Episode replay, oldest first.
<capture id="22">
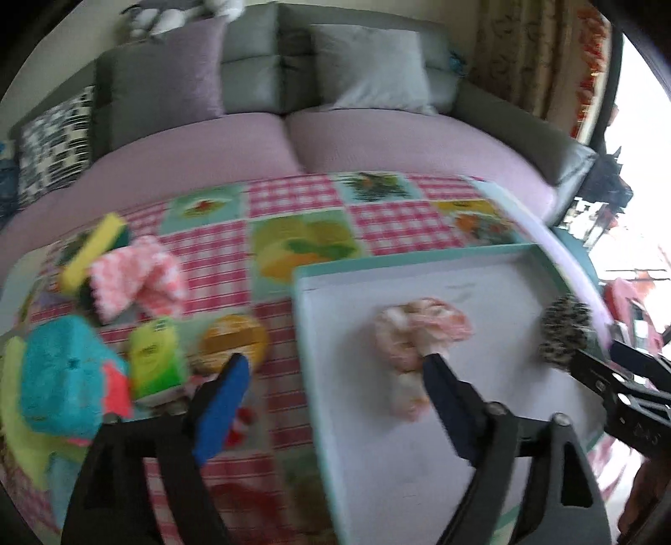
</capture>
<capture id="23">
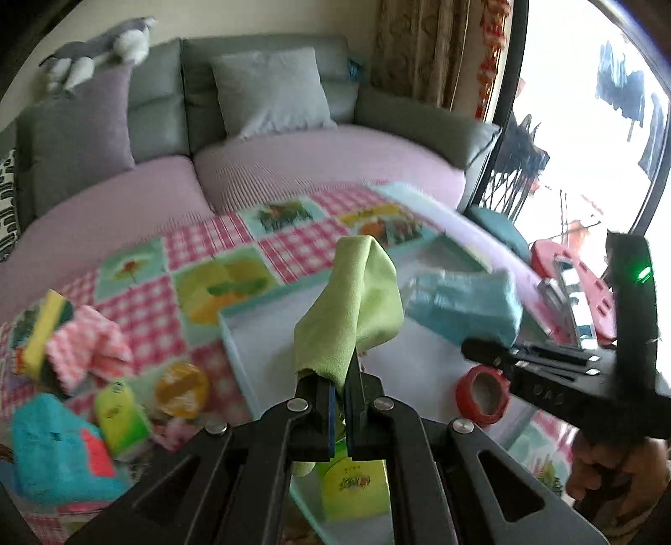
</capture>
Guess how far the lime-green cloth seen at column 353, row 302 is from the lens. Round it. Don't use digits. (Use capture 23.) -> twelve centimetres
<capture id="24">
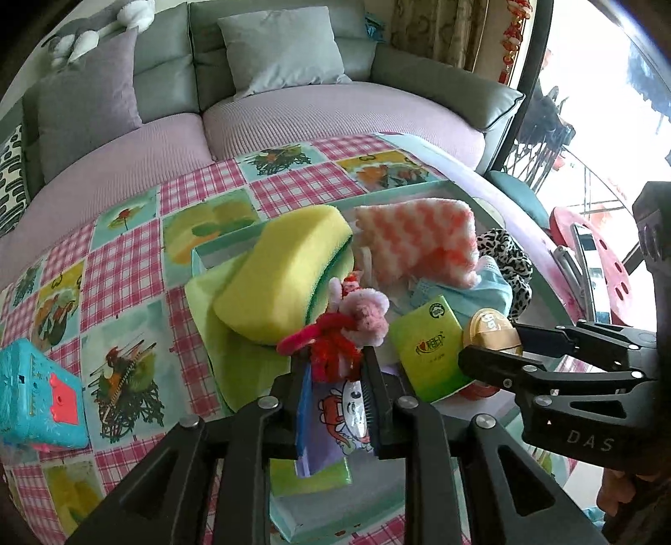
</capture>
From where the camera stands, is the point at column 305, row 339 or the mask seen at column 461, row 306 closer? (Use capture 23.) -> the point at column 305, row 339
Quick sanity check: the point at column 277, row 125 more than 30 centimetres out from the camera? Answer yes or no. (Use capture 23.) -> yes
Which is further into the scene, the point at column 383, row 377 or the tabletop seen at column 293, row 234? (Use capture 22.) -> the tabletop seen at column 293, row 234
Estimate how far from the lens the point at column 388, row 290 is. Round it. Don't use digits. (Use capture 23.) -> sixteen centimetres
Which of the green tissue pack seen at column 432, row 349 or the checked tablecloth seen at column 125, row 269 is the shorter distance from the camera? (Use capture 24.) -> the green tissue pack
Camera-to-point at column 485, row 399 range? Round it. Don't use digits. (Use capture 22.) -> sixteen centimetres
